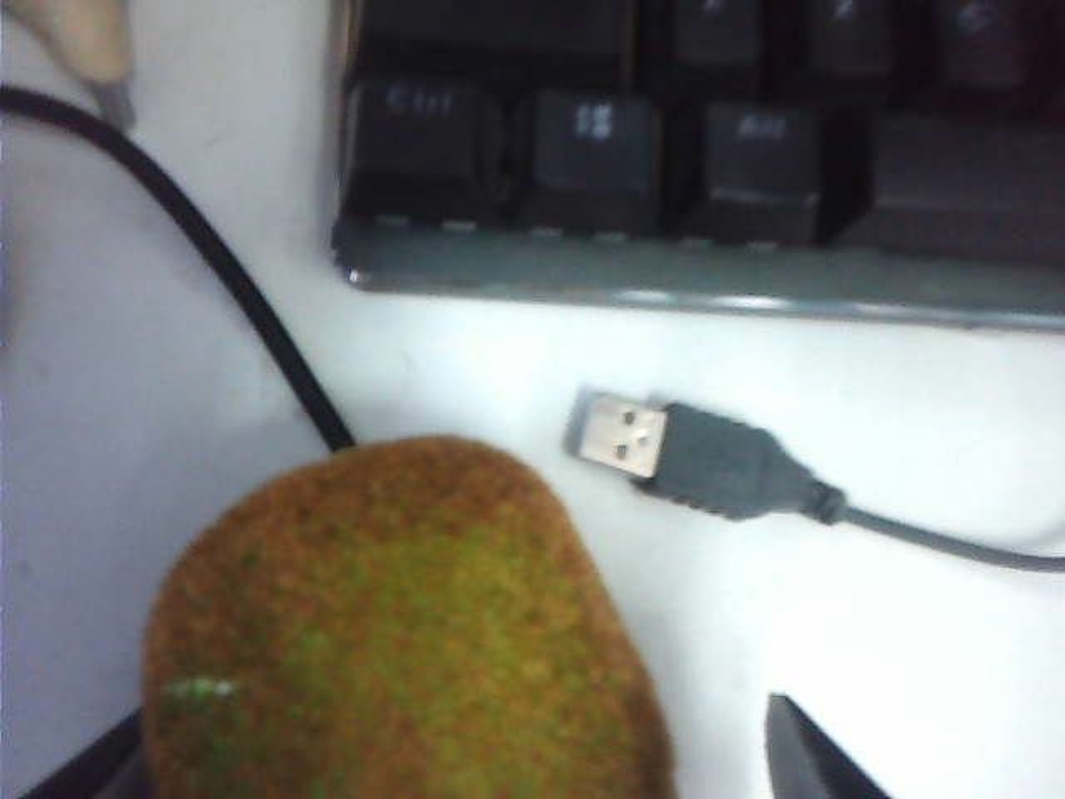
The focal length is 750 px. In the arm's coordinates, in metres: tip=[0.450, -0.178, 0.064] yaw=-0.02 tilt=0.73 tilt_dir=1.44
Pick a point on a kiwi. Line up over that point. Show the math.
Kiwi: at (401, 625)
Where the gripper would land: (472, 704)
Gap right in the picture ≈ -0.007 m
Gap up in the picture ≈ 0.011 m
Picture right, in the arm's axes = (cos(yaw), sin(yaw)) = (cos(-0.02), sin(-0.02)) = (1.000, -0.020)
Picture up, in the arm's axes = (-sin(yaw), cos(yaw)) = (0.020, 1.000)
Move = gap right · picture right + gap up · picture up = -0.007 · (1.000, -0.020) + 0.011 · (0.020, 1.000) = (-0.007, 0.011) m
New position = tip + move = (0.450, -0.178) + (-0.007, 0.011) = (0.443, -0.167) m
Distance to move = √((-0.007)² + 0.011²) = 0.013 m
Lined up already (within 0.02 m)? 0.013 < 0.02, so yes
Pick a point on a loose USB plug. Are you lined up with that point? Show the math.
Loose USB plug: at (666, 451)
Where the gripper would land: (472, 704)
Gap right in the picture ≈ 0.030 m
Gap up in the picture ≈ 0.037 m
Picture right, in the arm's axes = (cos(yaw), sin(yaw)) = (cos(-0.02), sin(-0.02)) = (1.000, -0.020)
Picture up, in the arm's axes = (-sin(yaw), cos(yaw)) = (0.020, 1.000)
Move = gap right · picture right + gap up · picture up = 0.030 · (1.000, -0.020) + 0.037 · (0.020, 1.000) = (0.031, 0.036) m
New position = tip + move = (0.450, -0.178) + (0.031, 0.036) = (0.481, -0.142) m
Distance to move = √(0.031² + 0.036²) = 0.048 m
Lined up (within 0.02 m)? 0.048 ≥ 0.02, so no
